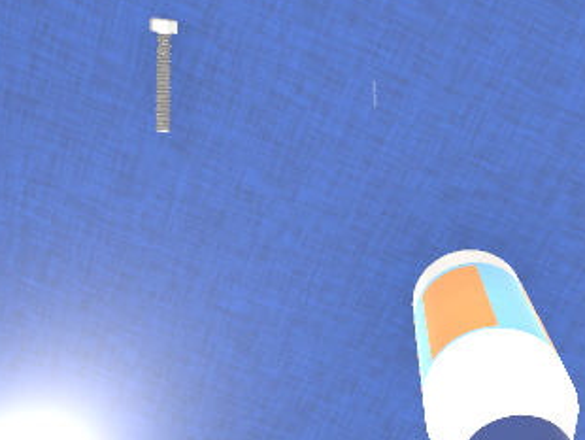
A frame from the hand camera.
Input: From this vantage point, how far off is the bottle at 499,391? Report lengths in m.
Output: 0.17
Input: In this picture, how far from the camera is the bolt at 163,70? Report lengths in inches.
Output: 10
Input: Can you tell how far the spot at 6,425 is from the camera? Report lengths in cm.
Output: 31
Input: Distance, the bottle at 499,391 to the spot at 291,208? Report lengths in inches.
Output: 5
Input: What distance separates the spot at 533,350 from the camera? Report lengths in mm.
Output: 183
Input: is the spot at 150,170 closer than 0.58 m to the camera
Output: Yep
